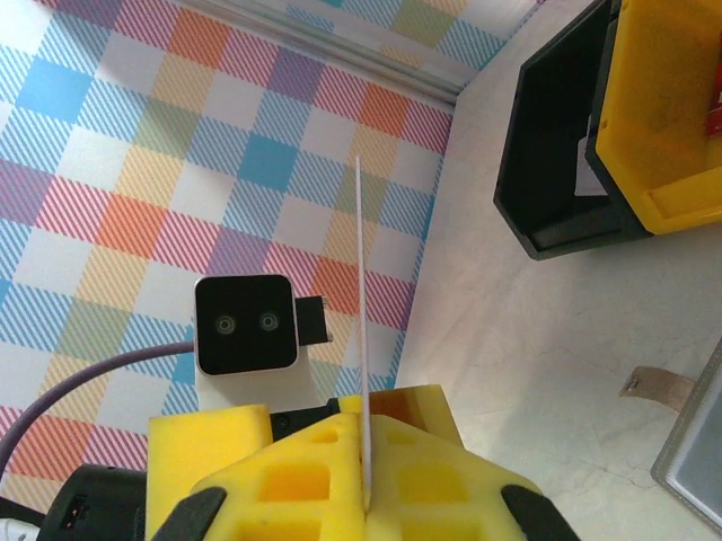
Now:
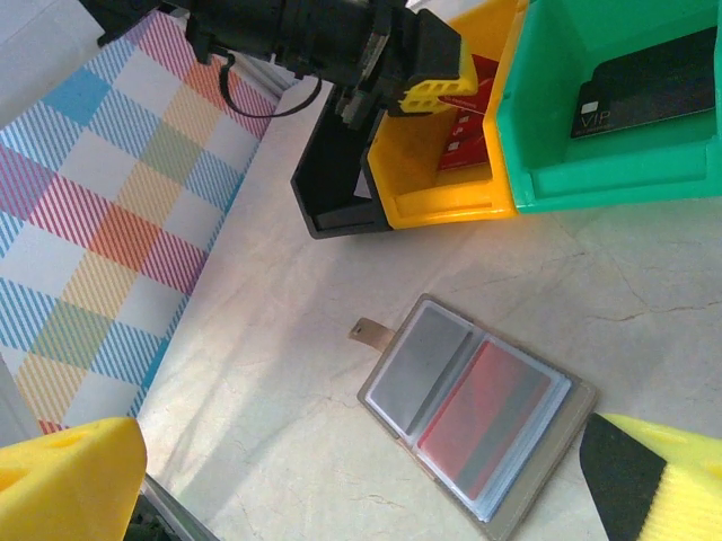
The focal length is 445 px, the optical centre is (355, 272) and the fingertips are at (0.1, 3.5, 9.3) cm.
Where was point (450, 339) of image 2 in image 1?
out of view
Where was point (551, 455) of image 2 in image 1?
out of view
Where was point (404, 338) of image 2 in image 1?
[715, 392]
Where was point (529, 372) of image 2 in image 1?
out of view
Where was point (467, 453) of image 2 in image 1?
out of view
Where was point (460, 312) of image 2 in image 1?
out of view
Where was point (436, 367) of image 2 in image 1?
out of view
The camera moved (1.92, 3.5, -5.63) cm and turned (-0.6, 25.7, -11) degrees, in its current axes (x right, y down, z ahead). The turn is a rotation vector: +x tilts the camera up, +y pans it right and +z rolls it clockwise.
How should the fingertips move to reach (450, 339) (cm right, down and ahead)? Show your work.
In image 1: out of view, so can't triangulate
Depth by eye ≈ 32.0 cm
Right of the camera = (x - centre x) · depth / focal length = (450 - 355) · 32.0 / 445 = 6.8 cm
Down from the camera = (y - centre y) · depth / focal length = (339 - 272) · 32.0 / 445 = 4.8 cm
From the fingertips = (right, down, depth) - fingertips = (6.8, 4.8, 32.0) - (0.1, 3.5, 9.3) = (6.7, 1.3, 22.7) cm
Would closing now pinch that exact spot? no
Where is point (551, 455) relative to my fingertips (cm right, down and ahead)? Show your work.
In image 1: out of view, so can't triangulate
Depth by eye ≈ 24.0 cm
Right of the camera ≈ 10.7 cm
Down from the camera ≈ 10.0 cm
From the fingertips = (right, down, depth) - fingertips = (10.7, 10.0, 24.0) - (0.1, 3.5, 9.3) = (10.6, 6.5, 14.7) cm
Would closing now pinch that exact spot? no
